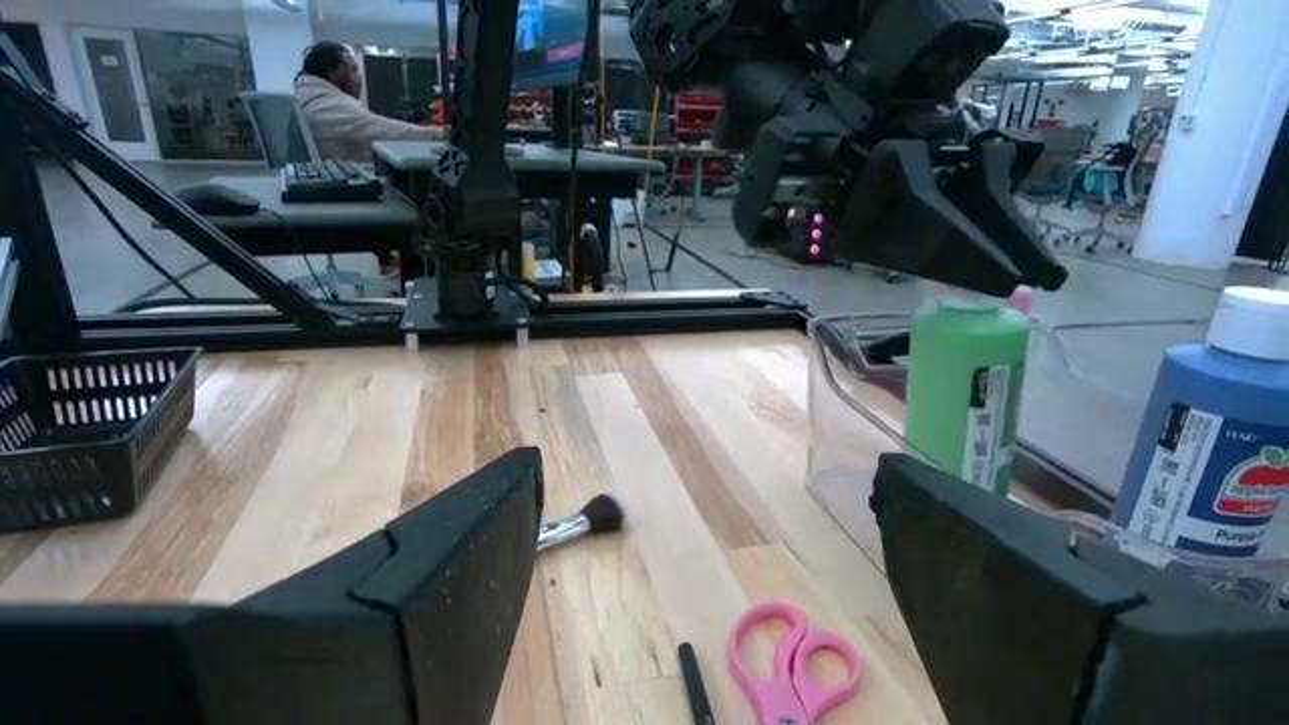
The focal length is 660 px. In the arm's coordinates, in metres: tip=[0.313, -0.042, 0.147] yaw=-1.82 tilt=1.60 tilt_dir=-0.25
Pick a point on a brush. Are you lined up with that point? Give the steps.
Brush: at (597, 520)
Spot straight below the gripper: below the image
Error right in the image ~ -0.034 m
Error up in the image ~ 0.222 m
Image right, in the arm's axes = (cos(yaw), sin(yaw)) = (cos(-1.82), sin(-1.82)) = (-0.247, -0.969)
Image up, in the arm's axes = (-sin(yaw), cos(yaw)) = (0.969, -0.247)
Move = error right * image right + error up * image up = -0.034 * (-0.247, -0.969) + 0.222 * (0.969, -0.247) = (0.224, -0.022) m
Target = tip + move = (0.313, -0.042) + (0.224, -0.022) = (0.537, -0.064) m
Distance to move = sqrt(0.224**2 + (-0.022)**2) = 0.225 m
Lined up (within 0.02 m)? 0.225 >= 0.02, so no
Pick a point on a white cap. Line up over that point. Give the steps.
White cap: at (1251, 319)
Spot straight below the gripper: below the image
Error right in the image ~ 0.218 m
Error up in the image ~ 0.138 m
Image right, in the arm's axes = (cos(yaw), sin(yaw)) = (cos(-1.82), sin(-1.82)) = (-0.247, -0.969)
Image up, in the arm's axes = (-sin(yaw), cos(yaw)) = (0.969, -0.247)
Move = error right * image right + error up * image up = 0.218 * (-0.247, -0.969) + 0.138 * (0.969, -0.247) = (0.080, -0.245) m
Target = tip + move = (0.313, -0.042) + (0.080, -0.245) = (0.393, -0.287) m
Distance to move = sqrt(0.080**2 + (-0.245)**2) = 0.258 m
Lined up before moving (within 0.02 m)? 0.258 >= 0.02, so no
